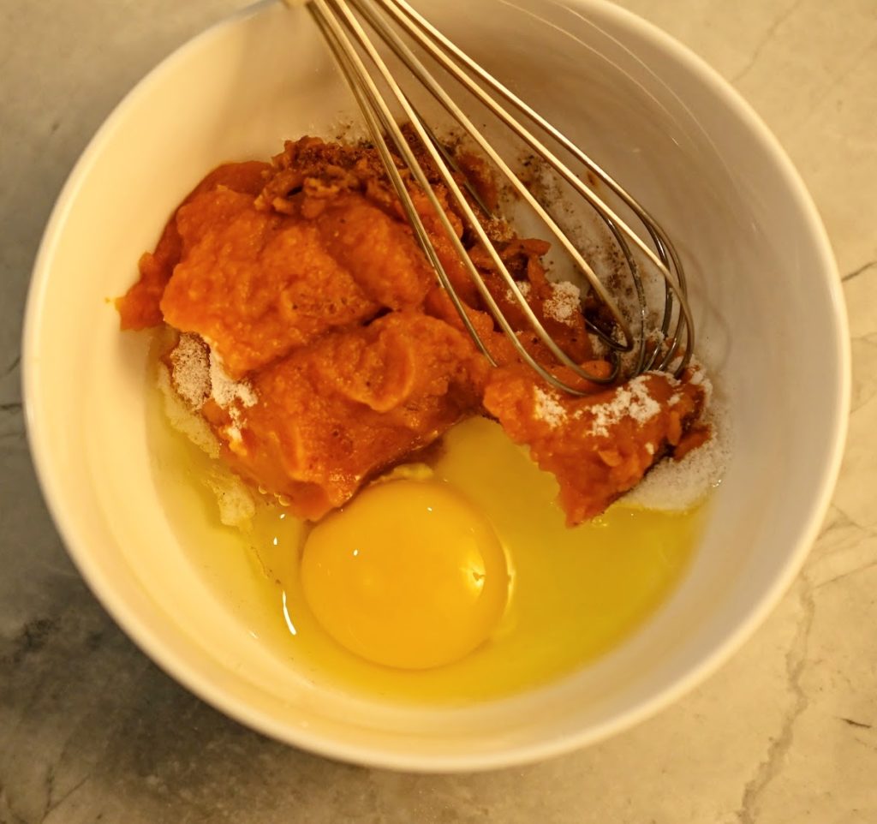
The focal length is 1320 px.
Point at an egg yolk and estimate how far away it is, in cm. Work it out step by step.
Location: (406, 575)
Endpoints: (302, 559), (508, 590)
Apparent span = sqrt((508 - 302)^2 + (590 - 559)^2) = 208 px
Actual span: about 4.1 cm
Depth = focal length * actual span / apparent span = 1320 * 4.1 / 208 = 26.0 cm
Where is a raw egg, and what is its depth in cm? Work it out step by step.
Location: (432, 574)
Endpoints: (181, 543), (672, 587)
Apparent span = sqrt((672 - 181)^2 + (587 - 543)^2) = 493 px
Actual span: about 10.0 cm
Depth = focal length * actual span / apparent span = 1320 * 10.0 / 493 = 26.8 cm
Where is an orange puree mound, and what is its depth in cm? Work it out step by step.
Location: (380, 334)
Endpoints: (144, 255), (696, 444)
Apparent span = sqrt((696 - 144)^2 + (444 - 255)^2) = 583 px
Actual span: about 11.3 cm
Depth = focal length * actual span / apparent span = 1320 * 11.3 / 583 = 25.6 cm
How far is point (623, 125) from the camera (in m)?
0.258
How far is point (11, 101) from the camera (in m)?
0.264
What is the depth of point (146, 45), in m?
0.264
